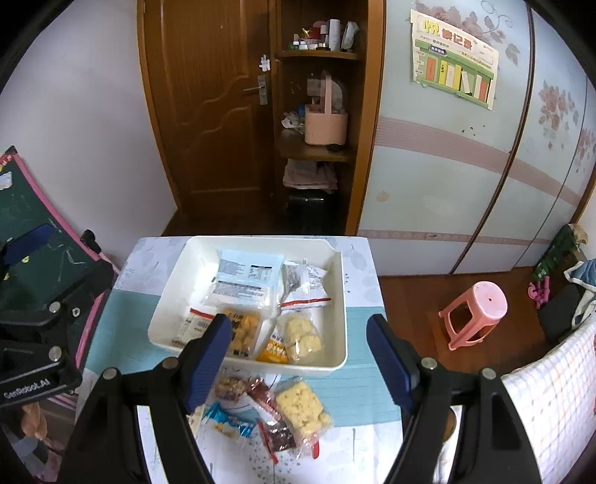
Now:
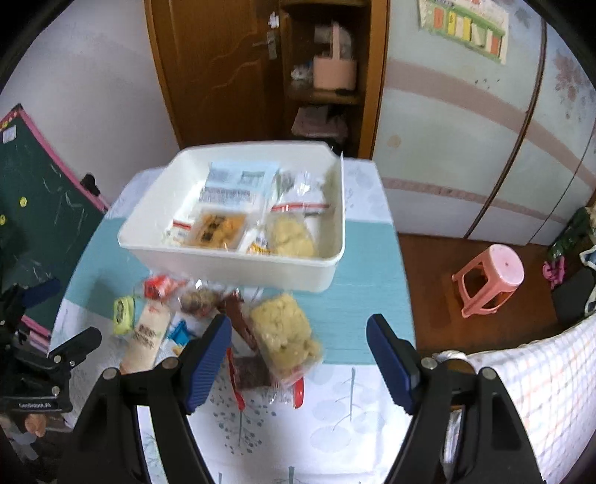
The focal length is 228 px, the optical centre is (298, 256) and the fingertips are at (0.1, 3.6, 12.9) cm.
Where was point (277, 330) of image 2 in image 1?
[298, 410]
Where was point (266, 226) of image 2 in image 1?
[279, 323]
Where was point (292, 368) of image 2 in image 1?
[310, 434]
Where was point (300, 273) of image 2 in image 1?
[313, 372]
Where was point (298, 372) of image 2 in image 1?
[315, 436]
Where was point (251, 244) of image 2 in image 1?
[269, 339]
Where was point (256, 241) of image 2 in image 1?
[272, 337]
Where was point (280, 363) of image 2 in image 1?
[302, 433]
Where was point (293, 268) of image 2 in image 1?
[307, 371]
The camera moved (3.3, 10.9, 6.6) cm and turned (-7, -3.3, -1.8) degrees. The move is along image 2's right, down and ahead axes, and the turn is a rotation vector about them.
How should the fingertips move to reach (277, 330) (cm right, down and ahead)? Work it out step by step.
Same point in image 1: (298, 410)
Lens distortion: too large to triangulate
Estimated depth: about 23.0 cm
Right of the camera: about -2.3 cm
Down from the camera: about 7.8 cm
From the fingertips = (right, down, depth) - fingertips = (-2.3, 7.8, 23.0) - (0.1, 3.6, 12.9) = (-2.4, 4.2, 10.1) cm
If I closed now, would that point be between the fingertips? no
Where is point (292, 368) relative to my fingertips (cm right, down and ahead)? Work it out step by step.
Same point in image 1: (310, 434)
Lens distortion: too large to triangulate
Estimated depth: about 21.4 cm
Right of the camera: about -0.7 cm
Down from the camera: about 11.5 cm
From the fingertips = (right, down, depth) - fingertips = (-0.7, 11.5, 21.4) - (0.1, 3.6, 12.9) = (-0.8, 7.9, 8.5) cm
If I closed now, would that point be between the fingertips? no
